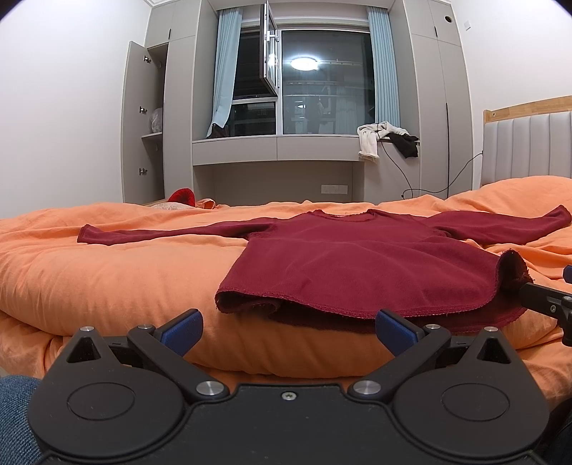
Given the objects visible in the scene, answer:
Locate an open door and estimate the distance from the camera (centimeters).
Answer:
(143, 122), 197.5 centimeters

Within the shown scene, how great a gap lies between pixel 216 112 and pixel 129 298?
91.51 inches

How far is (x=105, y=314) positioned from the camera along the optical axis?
0.783 feet

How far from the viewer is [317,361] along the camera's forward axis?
23.1 cm

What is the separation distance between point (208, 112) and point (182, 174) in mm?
688

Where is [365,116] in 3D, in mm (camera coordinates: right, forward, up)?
(812, 2561, 1387)

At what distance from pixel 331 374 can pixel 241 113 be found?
2847 mm

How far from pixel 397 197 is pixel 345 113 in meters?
1.218

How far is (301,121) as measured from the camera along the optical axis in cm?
259.4

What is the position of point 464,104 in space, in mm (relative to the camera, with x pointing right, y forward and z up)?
(1482, 1680, 1192)

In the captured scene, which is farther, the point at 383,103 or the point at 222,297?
the point at 383,103

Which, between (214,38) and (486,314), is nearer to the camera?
(486,314)

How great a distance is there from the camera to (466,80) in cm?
160.2

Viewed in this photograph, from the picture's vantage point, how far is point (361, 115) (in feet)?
8.405

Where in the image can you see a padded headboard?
[529, 147]

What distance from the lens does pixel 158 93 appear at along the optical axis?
2.101 metres

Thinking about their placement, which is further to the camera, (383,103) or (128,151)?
(383,103)

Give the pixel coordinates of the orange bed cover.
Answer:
[107, 272]

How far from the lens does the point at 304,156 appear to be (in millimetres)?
1959

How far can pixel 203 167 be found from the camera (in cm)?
226.0
